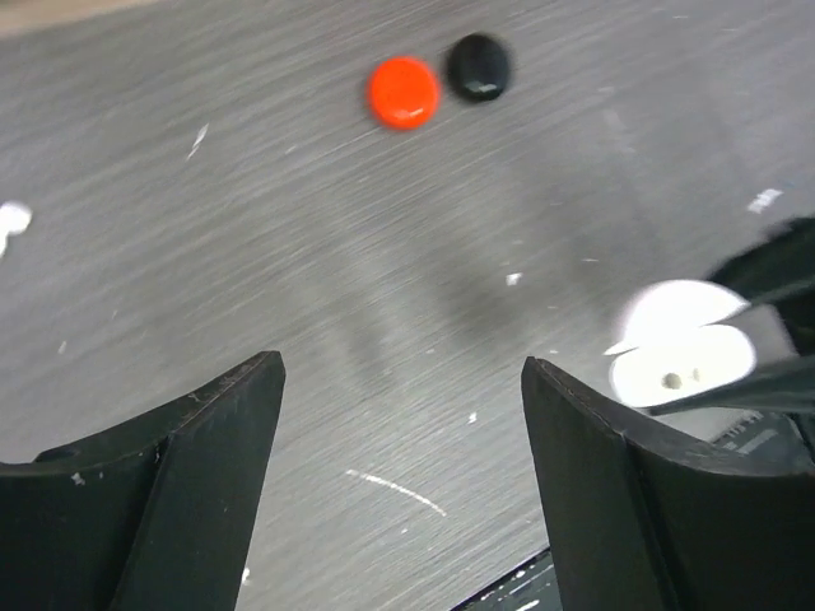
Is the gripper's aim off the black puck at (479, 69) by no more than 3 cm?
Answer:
no
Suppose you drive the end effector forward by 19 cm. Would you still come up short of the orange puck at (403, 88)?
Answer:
yes
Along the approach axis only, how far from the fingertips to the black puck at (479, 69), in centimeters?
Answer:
27.4
